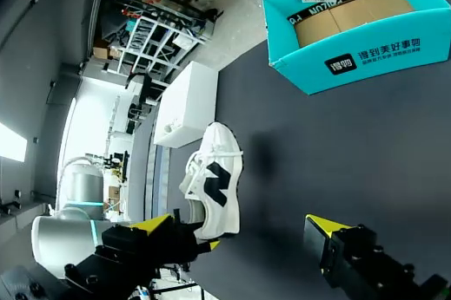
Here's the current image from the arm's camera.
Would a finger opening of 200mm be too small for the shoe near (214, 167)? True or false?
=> False
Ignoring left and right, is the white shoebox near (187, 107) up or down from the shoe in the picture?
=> up
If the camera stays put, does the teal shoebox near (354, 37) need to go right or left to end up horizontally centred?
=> left
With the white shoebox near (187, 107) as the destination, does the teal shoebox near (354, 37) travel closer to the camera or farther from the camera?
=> farther
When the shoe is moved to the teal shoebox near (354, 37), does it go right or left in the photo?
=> right
